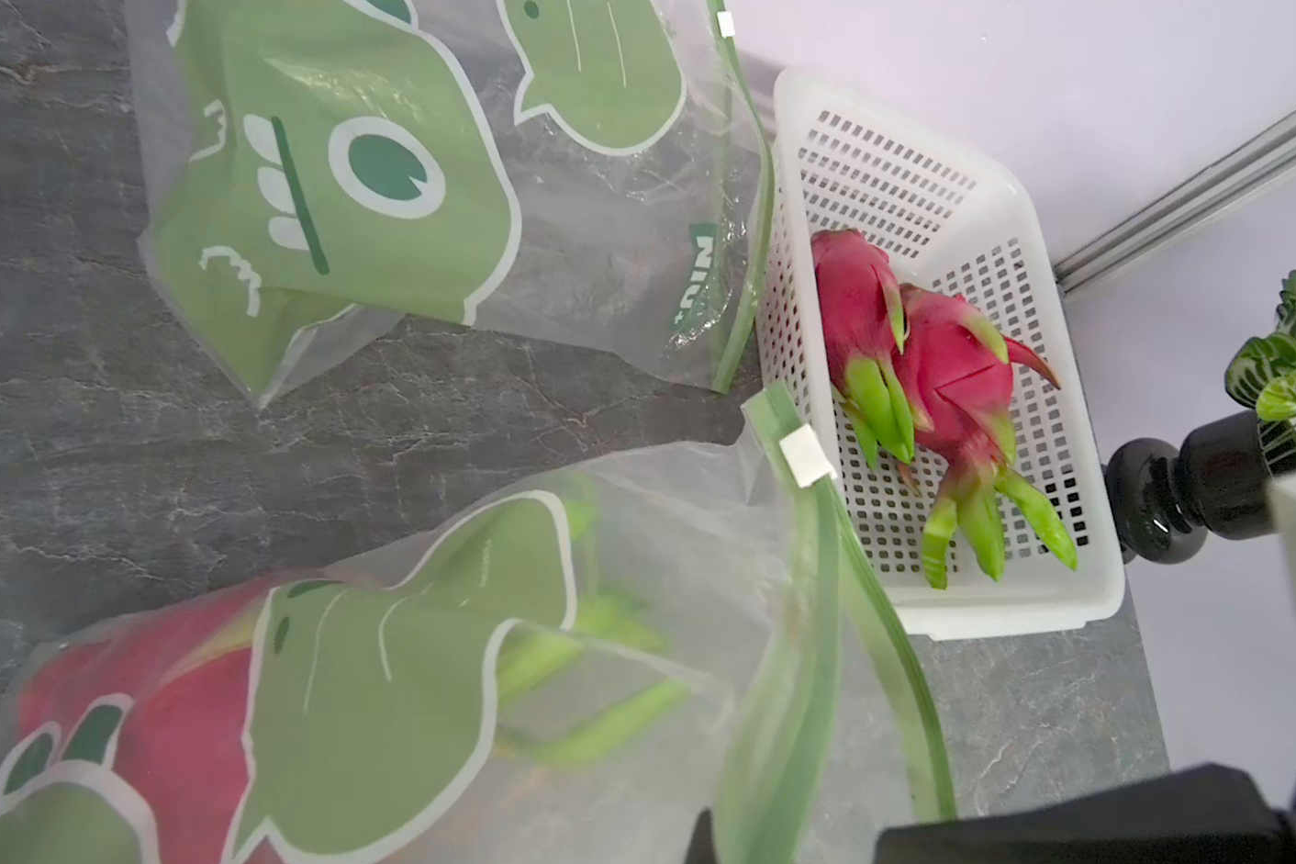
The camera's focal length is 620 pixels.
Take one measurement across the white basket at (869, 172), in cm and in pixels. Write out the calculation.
Real size ~ 35.6 cm
Edges: (852, 93), (985, 635)
Apparent size = sqrt((985 - 852)**2 + (635 - 93)**2) = 558 px
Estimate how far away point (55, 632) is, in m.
0.245
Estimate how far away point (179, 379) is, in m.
0.286
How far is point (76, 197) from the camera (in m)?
0.284
